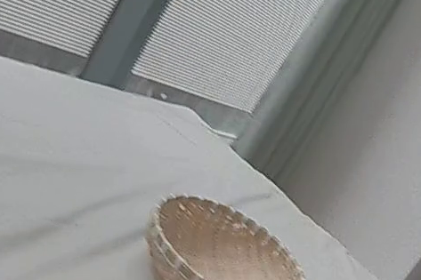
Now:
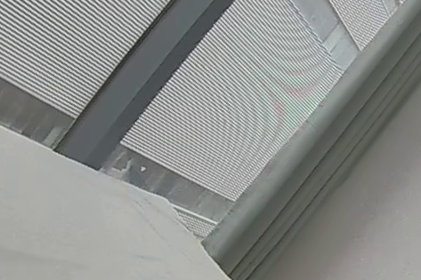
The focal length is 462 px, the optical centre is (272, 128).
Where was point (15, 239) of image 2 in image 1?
[57, 153]
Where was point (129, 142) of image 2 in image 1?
[141, 70]
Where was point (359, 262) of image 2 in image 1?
[381, 148]
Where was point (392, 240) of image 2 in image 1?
[410, 123]
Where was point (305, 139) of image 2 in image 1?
[314, 34]
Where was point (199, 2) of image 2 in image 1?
out of view
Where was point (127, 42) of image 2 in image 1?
out of view
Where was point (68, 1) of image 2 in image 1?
out of view
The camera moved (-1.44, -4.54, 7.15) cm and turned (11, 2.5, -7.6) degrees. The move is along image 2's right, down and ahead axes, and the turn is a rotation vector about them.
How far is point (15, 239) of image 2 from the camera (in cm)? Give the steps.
Match in image 1: (57, 153)
Lens distortion: too large to triangulate
Depth by eye ≈ 72.5 cm
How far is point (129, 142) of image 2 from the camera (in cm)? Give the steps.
Match in image 1: (141, 70)
Lens distortion: small
Without the rotation = (141, 70) rotated by (-11, -2.5, 7.6) degrees = (123, 140)
Shift in x = 123 - 129 = -6 px, too small to triangulate
Depth by eye ≈ 145.9 cm
